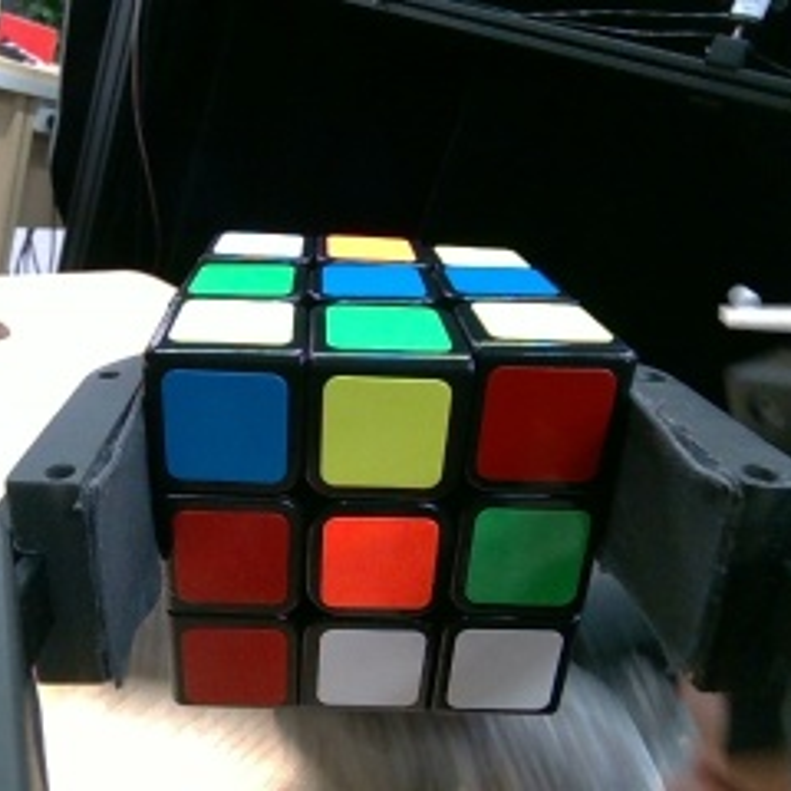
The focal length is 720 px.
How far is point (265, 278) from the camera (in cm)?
12.2
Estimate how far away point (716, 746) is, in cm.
17.6
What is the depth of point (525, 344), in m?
0.089
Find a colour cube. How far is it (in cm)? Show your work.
Location: (390, 383)
Opposite edges: (153, 466), (607, 479)
Size in the image = √((607 - 153)² + (479 - 466)²) = 454 px
True size ≈ 6.0 cm
Distance from the camera = focal length · true size / size in the image = 720 · 6.0 / 454 = 9.5 cm
